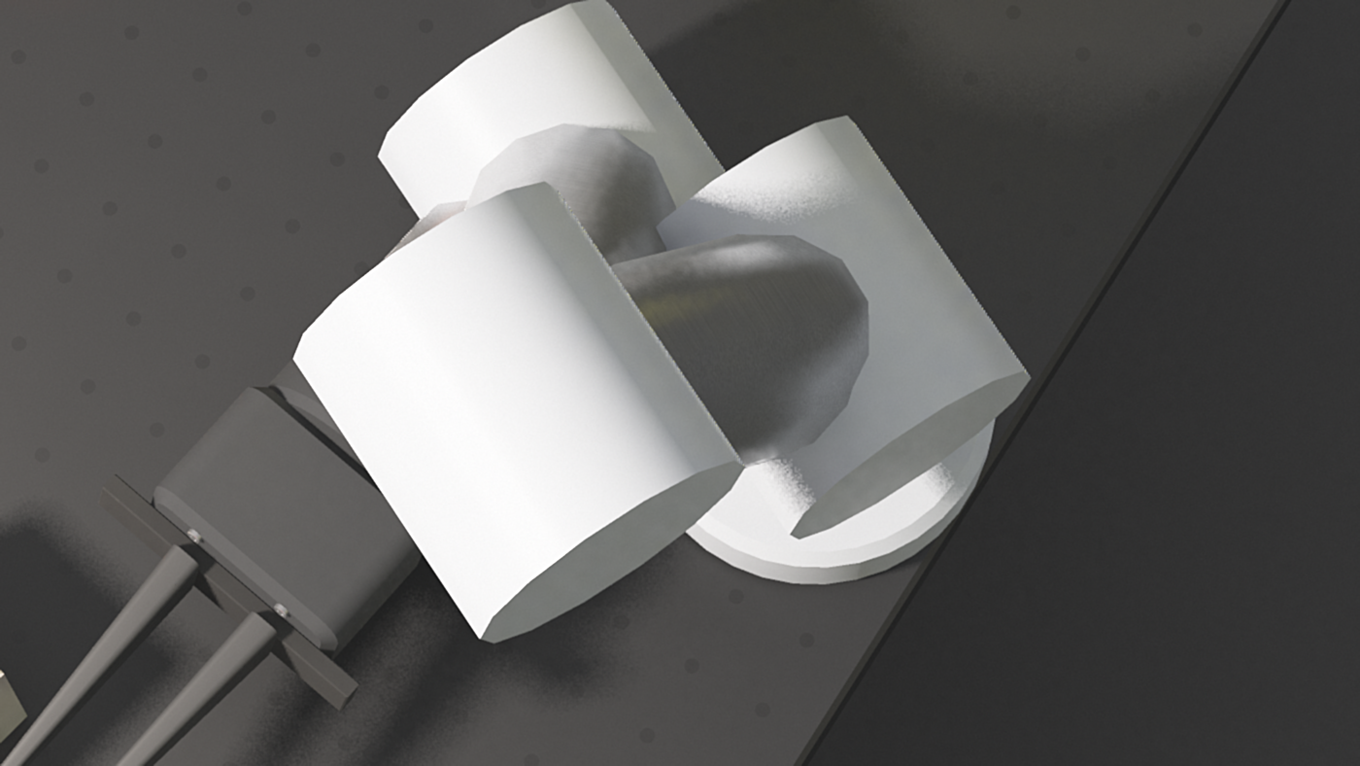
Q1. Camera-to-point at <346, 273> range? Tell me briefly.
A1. The camera is 1.95 m from the point at <346, 273>.

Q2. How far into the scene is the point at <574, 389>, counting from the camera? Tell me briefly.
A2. 1.65 m.

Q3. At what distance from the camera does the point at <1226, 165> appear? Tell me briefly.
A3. Depth: 2.72 m.

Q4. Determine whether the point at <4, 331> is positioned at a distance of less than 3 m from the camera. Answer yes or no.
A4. Yes

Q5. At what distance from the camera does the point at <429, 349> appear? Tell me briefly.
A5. Somewhere near 1.65 m.

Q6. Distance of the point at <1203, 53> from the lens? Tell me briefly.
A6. It's about 1.97 m away.

